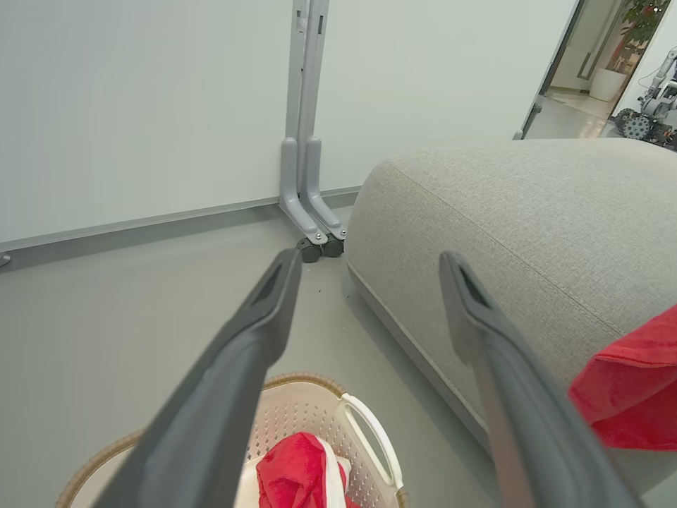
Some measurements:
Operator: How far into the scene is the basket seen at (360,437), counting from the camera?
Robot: I'd estimate 15.9 inches.
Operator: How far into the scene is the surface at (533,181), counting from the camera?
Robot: I'd estimate 19.9 inches.
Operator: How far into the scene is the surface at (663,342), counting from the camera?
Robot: I'd estimate 8.5 inches.
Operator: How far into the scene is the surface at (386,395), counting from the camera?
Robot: I'd estimate 23.4 inches.
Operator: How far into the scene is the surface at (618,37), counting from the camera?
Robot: I'd estimate 152.0 inches.
